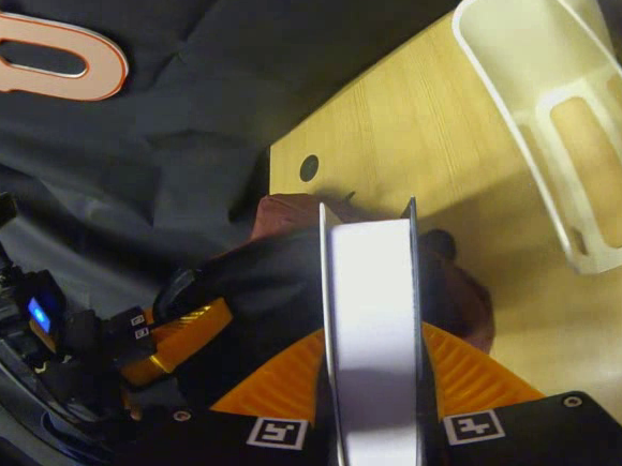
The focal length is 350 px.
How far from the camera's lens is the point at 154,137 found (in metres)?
0.663

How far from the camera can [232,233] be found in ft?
2.558

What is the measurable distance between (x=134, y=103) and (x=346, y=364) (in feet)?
1.995

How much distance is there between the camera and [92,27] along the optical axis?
297 mm

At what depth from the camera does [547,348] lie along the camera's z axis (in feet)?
0.937

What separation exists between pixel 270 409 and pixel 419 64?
1.741 ft

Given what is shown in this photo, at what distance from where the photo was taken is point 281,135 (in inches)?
27.99

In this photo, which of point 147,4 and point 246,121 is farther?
point 246,121

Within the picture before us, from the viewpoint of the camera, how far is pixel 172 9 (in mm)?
303

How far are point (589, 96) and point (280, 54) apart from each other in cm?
41.0

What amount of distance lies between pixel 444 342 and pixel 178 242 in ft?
2.513

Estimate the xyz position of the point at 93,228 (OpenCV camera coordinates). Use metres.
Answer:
(-0.549, 0.012, 0.744)

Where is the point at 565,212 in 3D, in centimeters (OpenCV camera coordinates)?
(25.0, -1.3, 27.4)

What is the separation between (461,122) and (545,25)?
0.677ft

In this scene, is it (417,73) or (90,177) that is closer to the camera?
(417,73)

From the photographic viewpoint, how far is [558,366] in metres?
0.272

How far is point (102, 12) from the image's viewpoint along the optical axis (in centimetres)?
27.5

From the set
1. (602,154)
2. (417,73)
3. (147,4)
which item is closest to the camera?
(602,154)

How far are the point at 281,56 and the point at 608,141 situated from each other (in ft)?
1.449

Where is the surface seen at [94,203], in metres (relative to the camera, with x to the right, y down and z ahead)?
(-0.532, -0.058, 0.721)

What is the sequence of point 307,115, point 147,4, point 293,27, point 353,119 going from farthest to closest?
1. point 307,115
2. point 353,119
3. point 293,27
4. point 147,4

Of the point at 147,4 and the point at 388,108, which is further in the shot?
the point at 388,108

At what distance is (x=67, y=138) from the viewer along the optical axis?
1.954 ft
